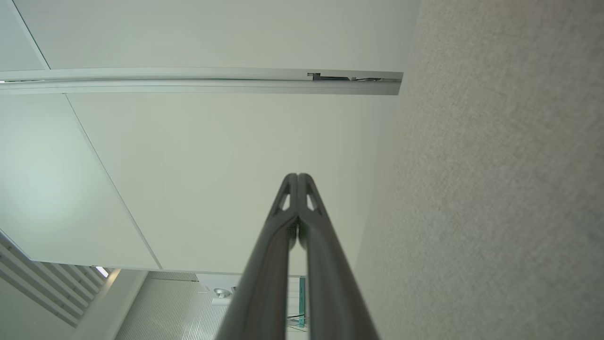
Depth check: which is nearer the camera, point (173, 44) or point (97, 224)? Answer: point (173, 44)
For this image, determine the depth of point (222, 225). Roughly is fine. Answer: approximately 100 centimetres
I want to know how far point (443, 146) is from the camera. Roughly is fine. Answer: approximately 22 centimetres
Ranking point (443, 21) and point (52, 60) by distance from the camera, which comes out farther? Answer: point (52, 60)
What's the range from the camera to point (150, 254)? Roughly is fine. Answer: approximately 114 centimetres
